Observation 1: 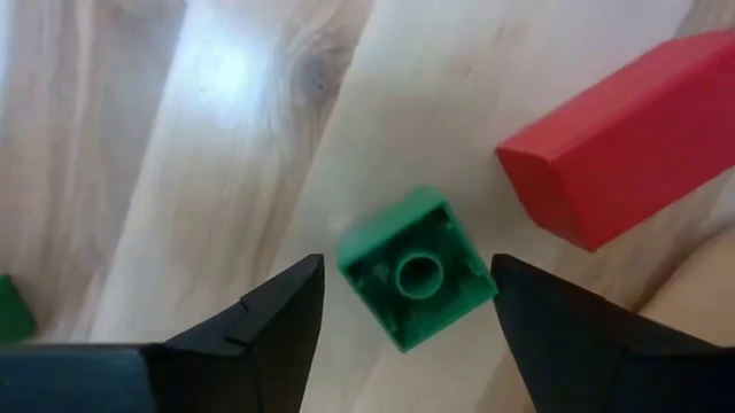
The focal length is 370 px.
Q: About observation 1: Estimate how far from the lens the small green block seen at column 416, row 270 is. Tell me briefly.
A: Roughly 10.4 cm from the viewpoint.
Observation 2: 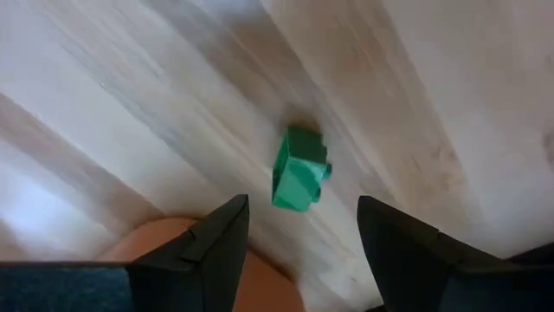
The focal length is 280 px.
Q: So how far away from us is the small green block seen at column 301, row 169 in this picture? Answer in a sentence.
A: That's 14.0 cm.
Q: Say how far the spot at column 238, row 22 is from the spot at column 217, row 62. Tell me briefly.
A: About 2.2 cm apart.
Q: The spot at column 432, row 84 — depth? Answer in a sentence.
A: I'd estimate 14.9 cm.
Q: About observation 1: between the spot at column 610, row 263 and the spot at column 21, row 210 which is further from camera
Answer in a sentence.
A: I'd go with the spot at column 610, row 263.
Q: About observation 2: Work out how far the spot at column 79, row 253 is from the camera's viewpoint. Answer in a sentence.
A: I'd say 21.5 cm.
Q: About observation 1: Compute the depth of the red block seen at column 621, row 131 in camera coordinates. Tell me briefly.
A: Depth: 8.9 cm.
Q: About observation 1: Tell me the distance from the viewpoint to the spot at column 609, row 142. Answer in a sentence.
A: The spot at column 609, row 142 sits about 8.9 cm away.
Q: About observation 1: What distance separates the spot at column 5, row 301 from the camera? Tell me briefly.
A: Somewhere near 10.5 cm.
